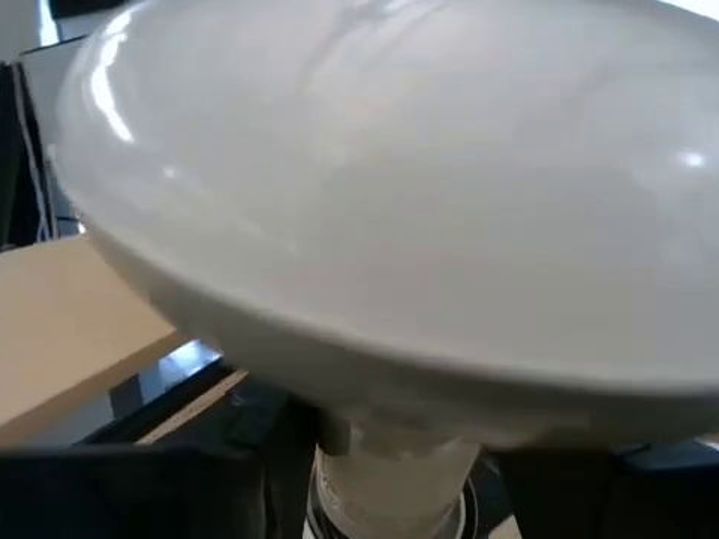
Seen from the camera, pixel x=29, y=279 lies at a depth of 86.1 cm.
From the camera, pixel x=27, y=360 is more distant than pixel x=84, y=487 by 50.9 cm.
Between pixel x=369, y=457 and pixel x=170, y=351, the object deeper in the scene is pixel x=170, y=351.
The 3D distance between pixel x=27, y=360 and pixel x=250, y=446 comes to 61.5 cm.
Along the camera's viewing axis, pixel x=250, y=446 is 6.0 cm out.
